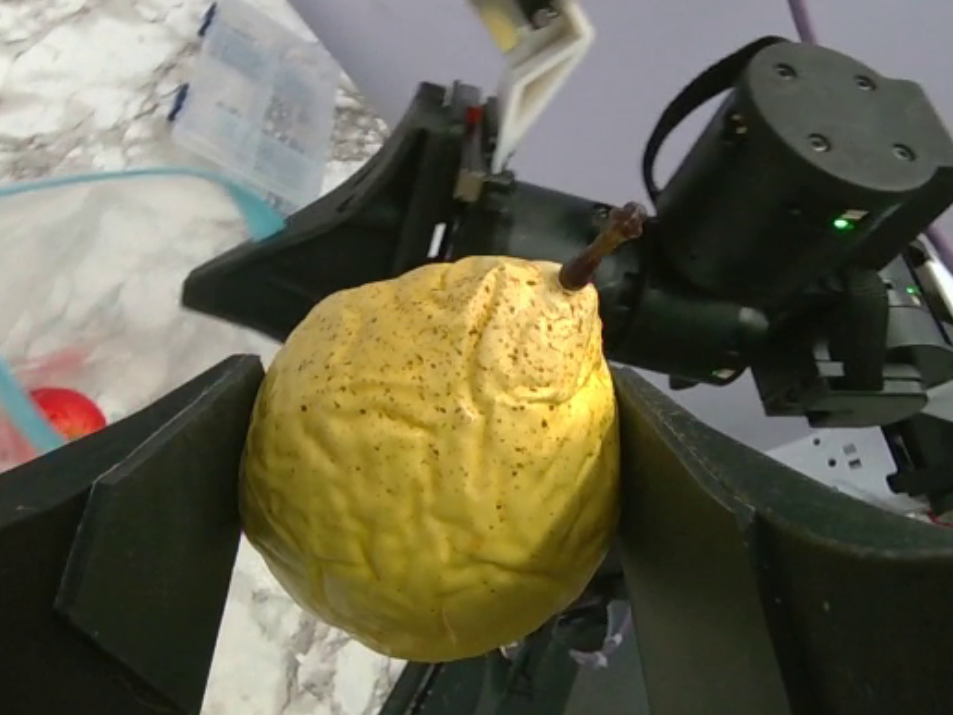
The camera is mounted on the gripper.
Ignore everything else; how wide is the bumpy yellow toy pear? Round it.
Measured across, the bumpy yellow toy pear comes to 6 centimeters.
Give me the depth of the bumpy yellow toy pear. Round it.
In camera coordinates, the bumpy yellow toy pear has a depth of 10 centimeters.
